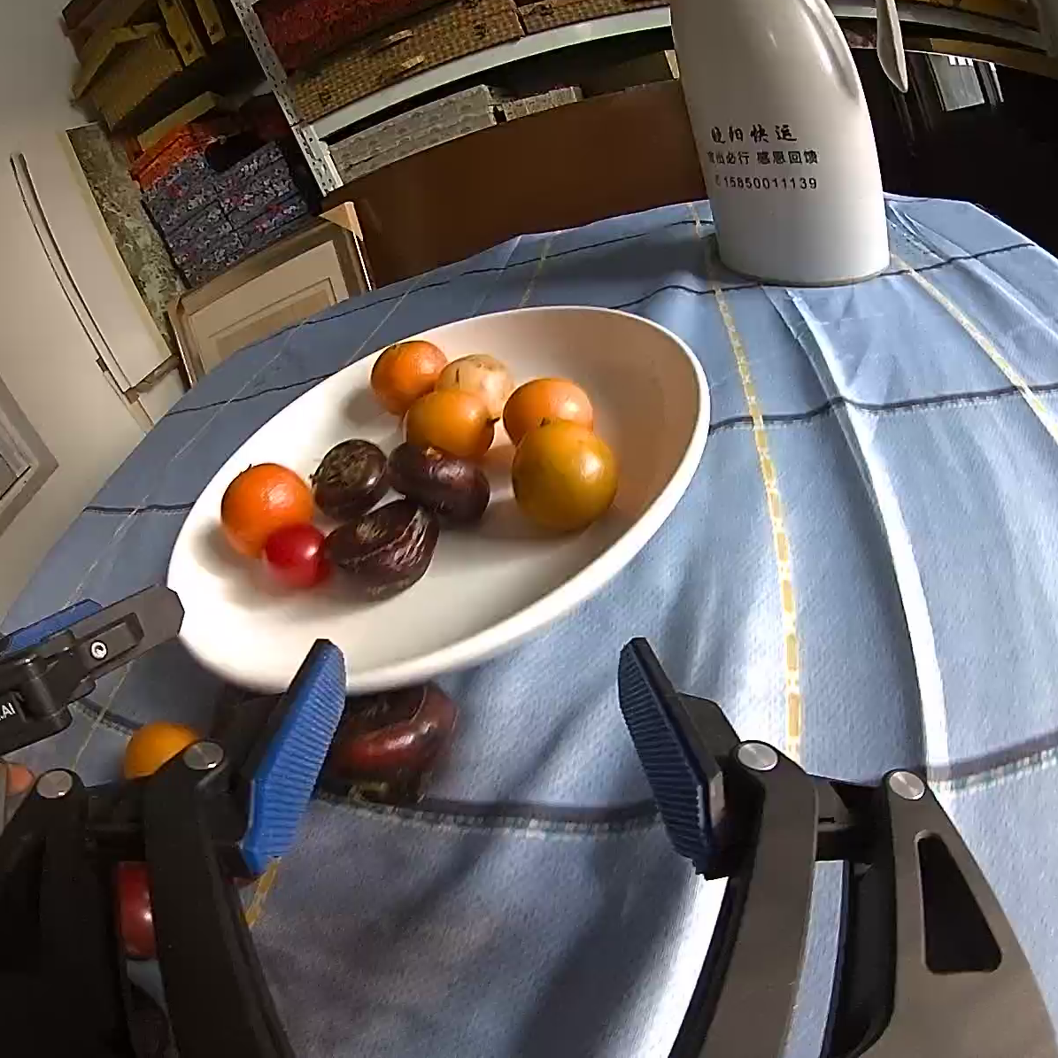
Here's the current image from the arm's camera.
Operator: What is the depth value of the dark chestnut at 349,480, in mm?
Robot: Looks like 242 mm.
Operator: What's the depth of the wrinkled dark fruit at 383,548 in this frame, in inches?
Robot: Looks like 7.6 in.
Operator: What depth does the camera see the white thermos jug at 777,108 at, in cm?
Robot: Depth: 22.9 cm.
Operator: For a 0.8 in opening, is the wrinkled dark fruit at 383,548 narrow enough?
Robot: nope
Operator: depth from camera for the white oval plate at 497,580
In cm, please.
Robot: Roughly 19.3 cm.
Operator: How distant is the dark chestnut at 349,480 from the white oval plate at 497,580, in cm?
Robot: Estimated: 9.1 cm.
